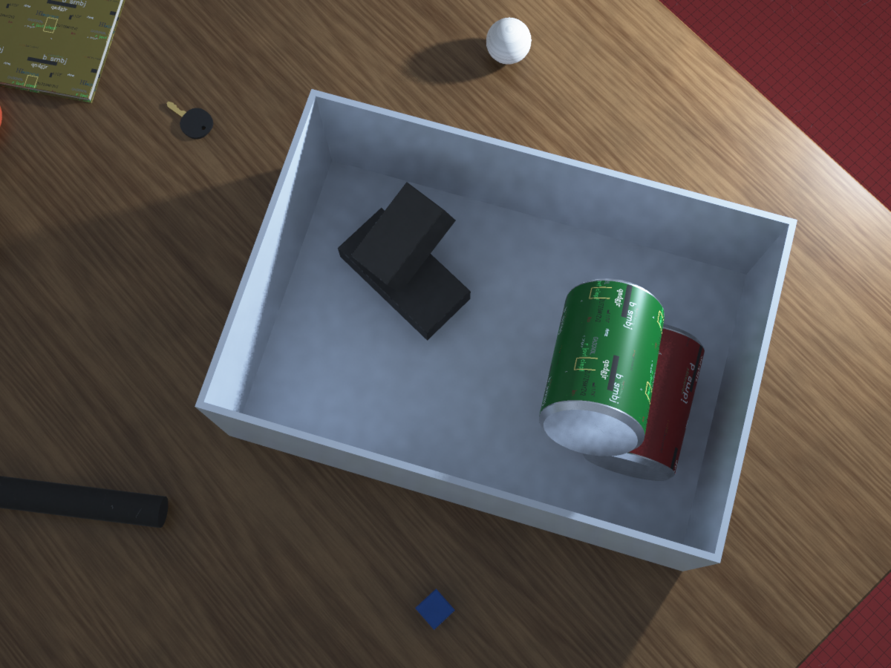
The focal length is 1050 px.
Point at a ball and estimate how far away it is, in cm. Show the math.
Location: (508, 41)
Endpoints: (508, 18), (508, 64)
Size in pixels = 64 - 18 = 46 px
Physical size ≈ 3.9 cm
Depth = focal length × physical size / size in pixels = 1050 × 3.9 / 46 = 89.0 cm
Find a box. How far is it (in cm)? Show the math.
Location: (403, 237)
Endpoints: (374, 274), (431, 200)
Size in pixels = √((431 - 374)² + (274 - 200)²) = 93 px
Physical size ≈ 7.4 cm
Depth = focal length × physical size / size in pixels = 1050 × 7.4 / 93 = 83.5 cm
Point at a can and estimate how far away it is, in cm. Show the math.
Location: (603, 368)
Endpoints: (587, 453), (616, 279)
Size in pixels = √((616 - 587)² + (453 - 279)²) = 176 px
Physical size ≈ 12.6 cm
Depth = focal length × physical size / size in pixels = 1050 × 12.6 / 176 = 75.2 cm
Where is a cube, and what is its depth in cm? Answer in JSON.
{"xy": [434, 608], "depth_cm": 80.2}
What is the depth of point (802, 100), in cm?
195.4
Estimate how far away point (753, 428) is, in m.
0.860
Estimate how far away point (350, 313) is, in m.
0.884
